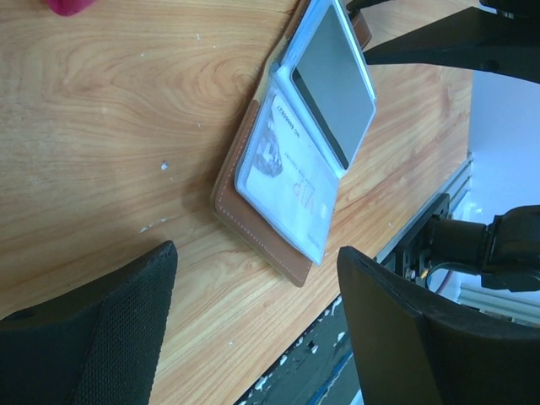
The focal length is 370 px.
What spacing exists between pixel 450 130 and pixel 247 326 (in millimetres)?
456

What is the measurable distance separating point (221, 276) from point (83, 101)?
0.100 metres

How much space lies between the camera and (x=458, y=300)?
77.2cm

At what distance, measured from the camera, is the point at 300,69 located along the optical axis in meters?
0.188

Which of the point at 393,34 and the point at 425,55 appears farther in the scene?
the point at 393,34

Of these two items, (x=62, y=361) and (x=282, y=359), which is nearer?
(x=62, y=361)

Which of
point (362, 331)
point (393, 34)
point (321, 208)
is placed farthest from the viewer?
point (393, 34)

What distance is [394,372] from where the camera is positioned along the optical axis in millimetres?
87

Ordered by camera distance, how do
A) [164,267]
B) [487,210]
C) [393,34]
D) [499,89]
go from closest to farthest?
[164,267] → [393,34] → [499,89] → [487,210]

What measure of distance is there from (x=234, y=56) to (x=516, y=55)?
143 mm

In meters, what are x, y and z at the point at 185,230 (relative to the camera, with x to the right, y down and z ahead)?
(-0.037, 0.012, 0.156)

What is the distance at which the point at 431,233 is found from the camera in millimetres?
446

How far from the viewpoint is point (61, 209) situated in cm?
11.3

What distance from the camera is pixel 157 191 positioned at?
0.465 ft

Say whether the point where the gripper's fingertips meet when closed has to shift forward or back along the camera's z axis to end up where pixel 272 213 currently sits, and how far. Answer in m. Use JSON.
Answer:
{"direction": "forward", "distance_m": 0.030}

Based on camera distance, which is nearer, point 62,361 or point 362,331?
point 62,361

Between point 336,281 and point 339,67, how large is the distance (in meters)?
0.156

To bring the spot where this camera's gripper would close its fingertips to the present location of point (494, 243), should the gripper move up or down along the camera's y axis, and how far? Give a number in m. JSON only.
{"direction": "down", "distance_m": 0.025}

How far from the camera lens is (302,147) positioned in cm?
20.0

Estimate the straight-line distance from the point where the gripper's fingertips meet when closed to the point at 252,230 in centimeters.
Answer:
2.4

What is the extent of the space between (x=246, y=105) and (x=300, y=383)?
198 millimetres

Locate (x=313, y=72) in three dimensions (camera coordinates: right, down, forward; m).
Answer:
(0.023, -0.069, 0.197)

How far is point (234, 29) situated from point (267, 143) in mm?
53

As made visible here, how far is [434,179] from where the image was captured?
18.95 inches

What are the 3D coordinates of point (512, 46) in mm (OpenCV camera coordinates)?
(122, -79, 187)

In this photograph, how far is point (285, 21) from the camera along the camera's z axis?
0.633 feet

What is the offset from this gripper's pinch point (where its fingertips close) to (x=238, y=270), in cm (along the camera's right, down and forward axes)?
(-1.0, 1.5, 3.9)
